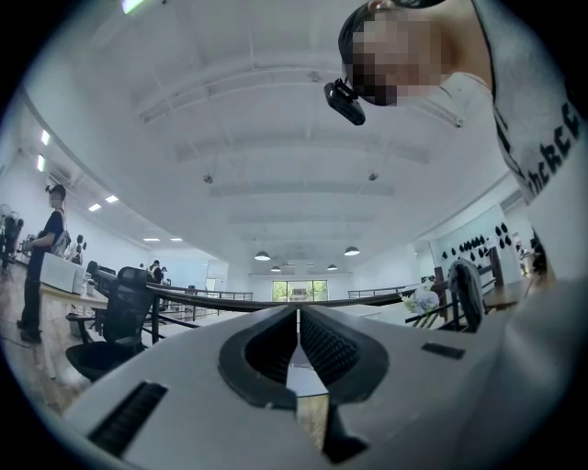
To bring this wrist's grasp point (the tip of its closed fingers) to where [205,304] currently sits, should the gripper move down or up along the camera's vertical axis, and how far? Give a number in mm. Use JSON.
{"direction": "down", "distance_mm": 450}

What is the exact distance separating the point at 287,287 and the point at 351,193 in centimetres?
473.8

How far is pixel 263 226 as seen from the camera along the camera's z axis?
4.671 m

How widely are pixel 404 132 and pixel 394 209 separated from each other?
265.0 cm

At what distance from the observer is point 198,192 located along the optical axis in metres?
3.325

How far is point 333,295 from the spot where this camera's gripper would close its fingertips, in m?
6.517

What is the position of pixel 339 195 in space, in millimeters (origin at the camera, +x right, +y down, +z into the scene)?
(1221, -1067, 3598)

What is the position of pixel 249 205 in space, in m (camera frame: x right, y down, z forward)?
(-1.338, -0.885, 3.933)

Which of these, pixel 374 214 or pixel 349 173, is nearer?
pixel 349 173

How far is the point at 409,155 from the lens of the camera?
7.465 feet

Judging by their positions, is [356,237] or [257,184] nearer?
[257,184]

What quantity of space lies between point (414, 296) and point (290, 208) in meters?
3.881

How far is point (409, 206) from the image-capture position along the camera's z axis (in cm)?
357.7

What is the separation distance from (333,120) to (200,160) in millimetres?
2759

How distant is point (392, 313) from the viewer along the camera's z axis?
35.1cm

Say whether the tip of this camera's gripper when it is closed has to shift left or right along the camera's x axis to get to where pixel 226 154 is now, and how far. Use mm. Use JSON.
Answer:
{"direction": "left", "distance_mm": 1410}

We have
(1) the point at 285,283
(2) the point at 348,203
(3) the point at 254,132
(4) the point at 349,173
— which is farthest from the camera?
(1) the point at 285,283

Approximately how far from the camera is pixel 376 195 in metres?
3.509

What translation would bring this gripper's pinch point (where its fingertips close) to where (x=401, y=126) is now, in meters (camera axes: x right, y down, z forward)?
(1.929, -2.026, 1.619)

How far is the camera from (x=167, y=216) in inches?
102.29

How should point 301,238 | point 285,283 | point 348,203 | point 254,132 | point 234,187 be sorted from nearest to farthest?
point 254,132, point 234,187, point 348,203, point 301,238, point 285,283

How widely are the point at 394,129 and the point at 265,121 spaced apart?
7.645 ft

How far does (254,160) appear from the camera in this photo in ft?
8.708

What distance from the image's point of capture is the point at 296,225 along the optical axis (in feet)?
15.430

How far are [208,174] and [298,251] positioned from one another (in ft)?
15.101

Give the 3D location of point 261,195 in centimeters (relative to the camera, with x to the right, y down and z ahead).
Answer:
(-89.0, -107.1, 356.3)

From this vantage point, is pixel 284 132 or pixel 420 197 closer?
pixel 284 132
